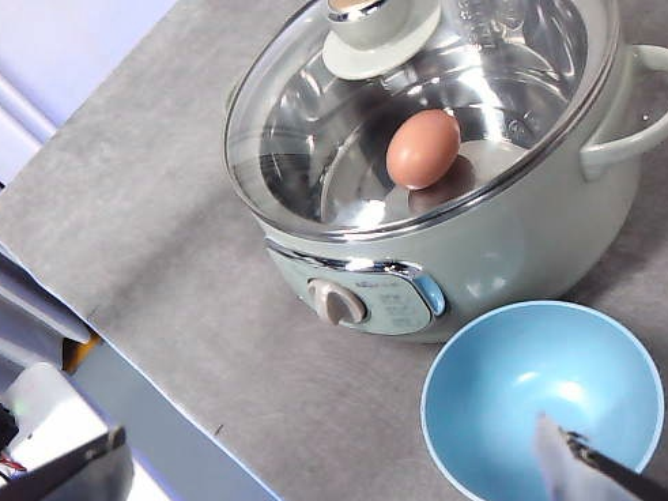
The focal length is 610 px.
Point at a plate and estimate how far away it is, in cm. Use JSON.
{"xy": [491, 395], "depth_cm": 37.3}
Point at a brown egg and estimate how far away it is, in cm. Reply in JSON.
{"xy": [423, 149], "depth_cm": 39.3}
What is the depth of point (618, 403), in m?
0.334
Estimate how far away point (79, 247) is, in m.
0.662
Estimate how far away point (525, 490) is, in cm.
33.6
